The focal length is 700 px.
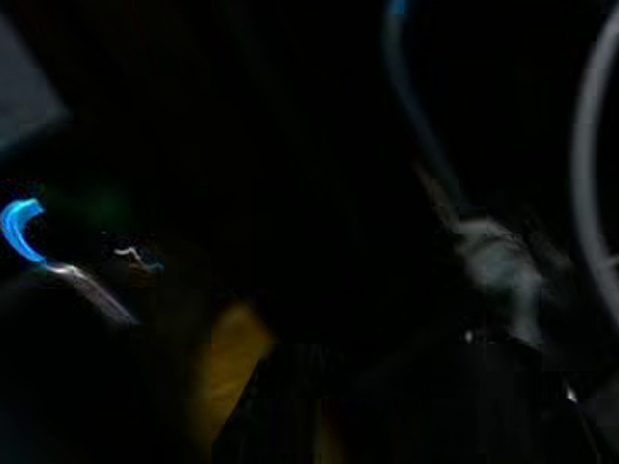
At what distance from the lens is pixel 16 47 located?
1.371ft

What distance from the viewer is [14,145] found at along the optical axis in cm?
41.3

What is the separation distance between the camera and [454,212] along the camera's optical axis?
458mm

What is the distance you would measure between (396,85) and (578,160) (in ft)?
0.393

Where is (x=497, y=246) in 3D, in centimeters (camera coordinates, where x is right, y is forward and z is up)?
(11.8, 43.7, -0.9)

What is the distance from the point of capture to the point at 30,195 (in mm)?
414

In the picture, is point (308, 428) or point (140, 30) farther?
point (140, 30)

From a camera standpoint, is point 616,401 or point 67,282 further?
point 616,401

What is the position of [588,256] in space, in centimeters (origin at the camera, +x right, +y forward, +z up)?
(17.4, 43.2, -1.6)

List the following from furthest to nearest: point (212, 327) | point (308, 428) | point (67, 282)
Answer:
point (212, 327)
point (67, 282)
point (308, 428)

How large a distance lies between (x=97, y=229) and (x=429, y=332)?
24.7cm

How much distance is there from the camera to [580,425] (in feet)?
0.263

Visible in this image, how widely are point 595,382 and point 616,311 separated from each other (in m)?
0.048

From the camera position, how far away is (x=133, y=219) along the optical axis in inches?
14.77

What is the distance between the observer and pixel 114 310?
257 mm

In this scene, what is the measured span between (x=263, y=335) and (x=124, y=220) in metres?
0.100

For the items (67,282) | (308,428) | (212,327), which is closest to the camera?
(308,428)

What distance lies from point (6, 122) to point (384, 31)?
23.4cm

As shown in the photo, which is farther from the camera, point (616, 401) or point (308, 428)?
point (616, 401)

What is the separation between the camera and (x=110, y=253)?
370 millimetres

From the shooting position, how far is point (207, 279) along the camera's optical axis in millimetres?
385

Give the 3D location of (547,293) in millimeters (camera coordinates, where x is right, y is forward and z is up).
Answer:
(145, 421, -37)
